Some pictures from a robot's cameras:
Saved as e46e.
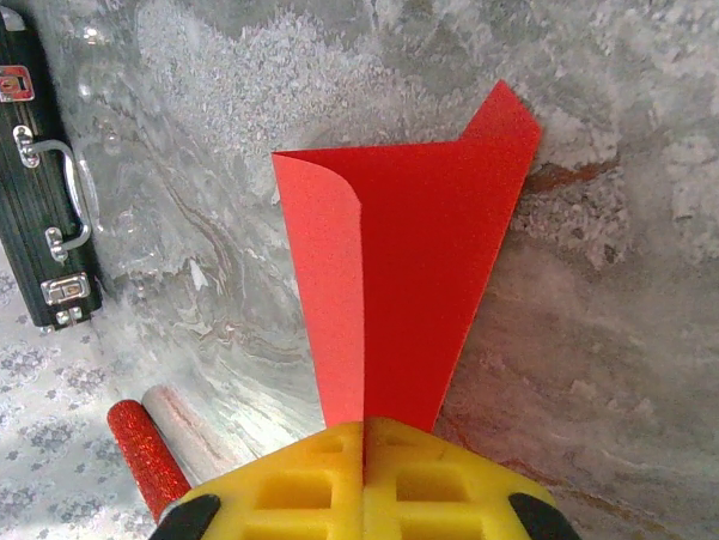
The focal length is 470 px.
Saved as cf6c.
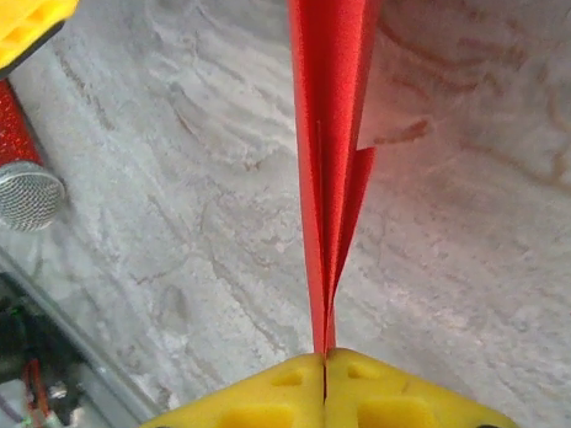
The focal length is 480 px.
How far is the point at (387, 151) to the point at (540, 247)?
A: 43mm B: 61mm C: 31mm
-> B
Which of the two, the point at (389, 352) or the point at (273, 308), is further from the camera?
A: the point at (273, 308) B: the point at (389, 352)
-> A
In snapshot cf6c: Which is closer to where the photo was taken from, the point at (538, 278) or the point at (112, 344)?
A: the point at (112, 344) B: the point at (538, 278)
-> B
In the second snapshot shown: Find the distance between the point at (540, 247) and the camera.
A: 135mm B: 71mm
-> A
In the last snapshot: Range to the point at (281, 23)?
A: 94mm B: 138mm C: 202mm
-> C
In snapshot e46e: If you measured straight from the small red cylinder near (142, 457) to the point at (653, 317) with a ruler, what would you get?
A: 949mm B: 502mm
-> B
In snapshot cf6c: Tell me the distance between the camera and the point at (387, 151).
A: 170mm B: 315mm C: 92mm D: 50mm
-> A
